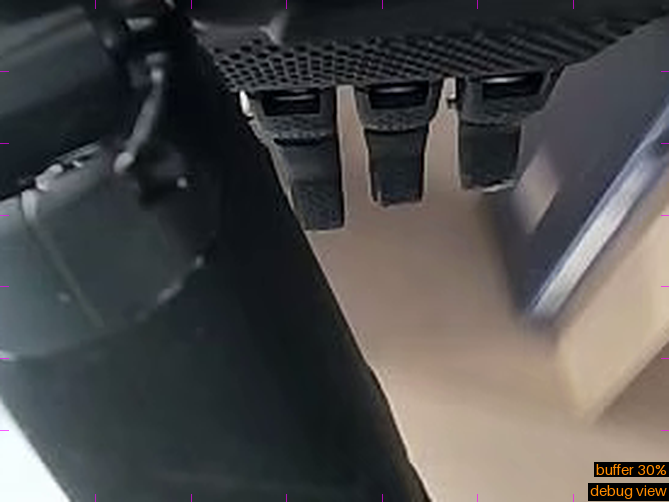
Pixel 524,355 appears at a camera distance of 688 millimeters.
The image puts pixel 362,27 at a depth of 67 millimeters.
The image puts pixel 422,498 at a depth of 89 millimeters.
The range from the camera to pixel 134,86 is 60 millimeters.
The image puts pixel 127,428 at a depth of 67 millimeters.
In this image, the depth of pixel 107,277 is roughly 61 millimeters.
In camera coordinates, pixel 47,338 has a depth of 62 millimeters.
